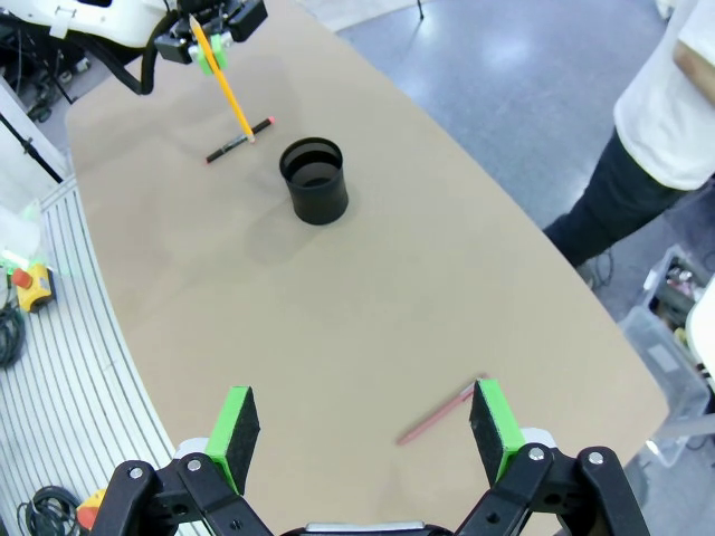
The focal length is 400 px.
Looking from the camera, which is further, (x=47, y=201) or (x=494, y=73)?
(x=494, y=73)

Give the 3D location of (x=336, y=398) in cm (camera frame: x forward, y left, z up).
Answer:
(49.4, 2.8, -14.8)

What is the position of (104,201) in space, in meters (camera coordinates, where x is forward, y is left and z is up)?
(0.620, 0.456, 0.140)

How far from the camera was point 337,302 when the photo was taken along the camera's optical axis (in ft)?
1.767

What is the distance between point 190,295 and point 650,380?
68.5 cm

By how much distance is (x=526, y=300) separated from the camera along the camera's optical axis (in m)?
0.525

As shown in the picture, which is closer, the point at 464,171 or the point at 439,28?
the point at 464,171

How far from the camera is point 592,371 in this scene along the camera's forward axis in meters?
0.485

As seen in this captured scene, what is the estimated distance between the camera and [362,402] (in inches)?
19.29

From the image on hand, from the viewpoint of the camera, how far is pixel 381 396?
0.492 meters

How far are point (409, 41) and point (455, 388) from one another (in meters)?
2.208

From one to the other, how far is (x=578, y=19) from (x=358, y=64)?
104.02 inches

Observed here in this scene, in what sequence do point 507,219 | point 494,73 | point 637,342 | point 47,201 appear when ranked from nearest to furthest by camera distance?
point 507,219, point 47,201, point 637,342, point 494,73

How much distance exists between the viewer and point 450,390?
49.1 centimetres

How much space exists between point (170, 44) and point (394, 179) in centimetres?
37.3

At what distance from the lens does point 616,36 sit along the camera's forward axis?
2147 mm

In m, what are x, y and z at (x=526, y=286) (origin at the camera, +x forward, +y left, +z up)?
(0.533, -0.233, -0.009)

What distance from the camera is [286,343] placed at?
20.52 inches

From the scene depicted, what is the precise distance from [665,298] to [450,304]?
1.333 meters

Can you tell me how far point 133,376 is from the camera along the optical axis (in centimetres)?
64.2

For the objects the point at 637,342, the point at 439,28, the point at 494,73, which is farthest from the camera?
the point at 439,28

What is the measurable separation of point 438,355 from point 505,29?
2.483 m

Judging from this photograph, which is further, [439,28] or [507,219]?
[439,28]
